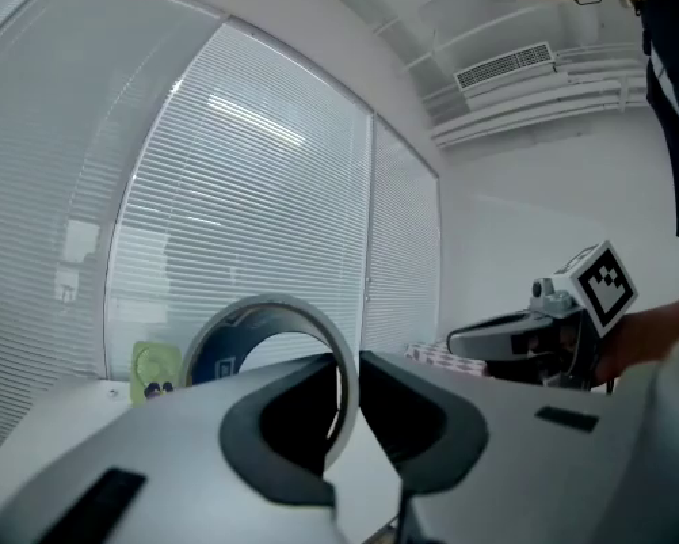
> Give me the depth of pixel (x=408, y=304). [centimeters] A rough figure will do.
134 cm or so.
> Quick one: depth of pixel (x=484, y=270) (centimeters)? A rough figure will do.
Depth: 152 cm.
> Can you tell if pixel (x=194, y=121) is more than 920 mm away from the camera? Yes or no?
No
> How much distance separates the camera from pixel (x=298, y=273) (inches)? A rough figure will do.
About 31 in from the camera.
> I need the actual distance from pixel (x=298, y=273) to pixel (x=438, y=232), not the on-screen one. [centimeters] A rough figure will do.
140 cm or so.
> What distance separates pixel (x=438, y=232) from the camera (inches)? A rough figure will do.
Depth: 66 in.
